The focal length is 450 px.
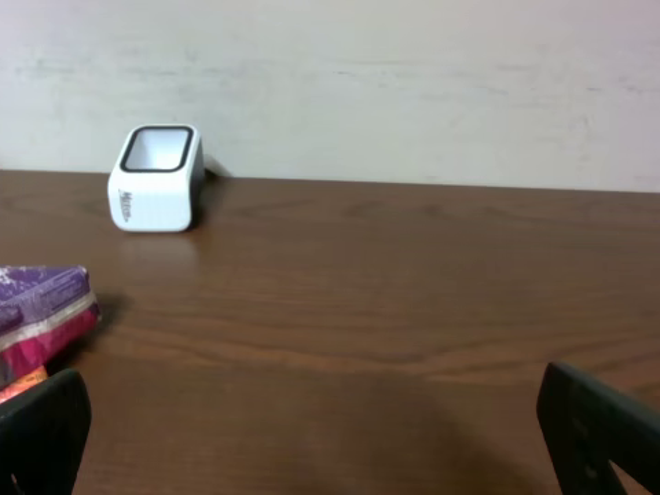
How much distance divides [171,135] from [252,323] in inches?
10.48

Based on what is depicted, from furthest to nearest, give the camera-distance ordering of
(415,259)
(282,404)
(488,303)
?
(415,259)
(488,303)
(282,404)

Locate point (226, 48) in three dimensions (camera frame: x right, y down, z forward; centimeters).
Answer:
(-12.4, -23.7, 52.3)

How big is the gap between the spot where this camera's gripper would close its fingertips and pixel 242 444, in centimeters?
19.2

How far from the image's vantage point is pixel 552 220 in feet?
1.680

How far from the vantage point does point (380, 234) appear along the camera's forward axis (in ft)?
1.579

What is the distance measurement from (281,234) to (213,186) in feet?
0.525

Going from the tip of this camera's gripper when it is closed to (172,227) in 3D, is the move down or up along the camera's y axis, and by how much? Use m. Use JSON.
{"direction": "up", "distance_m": 0.056}

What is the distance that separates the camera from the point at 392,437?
26.9 cm

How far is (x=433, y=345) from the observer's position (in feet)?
1.107

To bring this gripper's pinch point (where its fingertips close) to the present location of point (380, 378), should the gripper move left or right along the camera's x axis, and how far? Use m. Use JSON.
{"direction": "right", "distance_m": 0.039}

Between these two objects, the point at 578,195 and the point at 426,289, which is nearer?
the point at 426,289

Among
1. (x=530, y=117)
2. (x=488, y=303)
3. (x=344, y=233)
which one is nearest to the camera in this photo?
(x=488, y=303)

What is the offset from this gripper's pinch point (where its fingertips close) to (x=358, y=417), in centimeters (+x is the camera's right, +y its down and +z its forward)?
(2.3, 7.2, 18.6)

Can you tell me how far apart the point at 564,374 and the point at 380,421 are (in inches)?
8.11

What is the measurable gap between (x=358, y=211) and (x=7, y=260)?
371 millimetres

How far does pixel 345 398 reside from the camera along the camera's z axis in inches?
11.55

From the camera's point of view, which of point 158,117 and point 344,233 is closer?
point 344,233

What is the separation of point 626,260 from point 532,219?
0.333 feet

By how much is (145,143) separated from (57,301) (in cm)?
25.3

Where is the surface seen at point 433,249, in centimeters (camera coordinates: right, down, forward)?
(10.4, 0.2, 45.5)

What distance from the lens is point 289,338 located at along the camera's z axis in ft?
1.115

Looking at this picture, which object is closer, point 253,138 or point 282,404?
point 282,404

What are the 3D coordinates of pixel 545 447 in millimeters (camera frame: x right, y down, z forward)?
(126, 117, 266)

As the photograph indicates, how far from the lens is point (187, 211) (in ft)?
1.506

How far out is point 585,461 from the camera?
0.283ft

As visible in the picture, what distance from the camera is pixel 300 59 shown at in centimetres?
52.5
